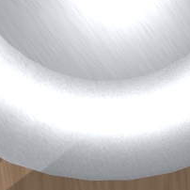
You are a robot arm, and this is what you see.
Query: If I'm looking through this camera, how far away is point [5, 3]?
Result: Roughly 19.9 cm.
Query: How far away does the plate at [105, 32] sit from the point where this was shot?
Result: Roughly 19.9 cm.
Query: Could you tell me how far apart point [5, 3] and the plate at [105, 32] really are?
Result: Roughly 5.4 cm.
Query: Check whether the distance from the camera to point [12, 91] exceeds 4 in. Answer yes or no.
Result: Yes.
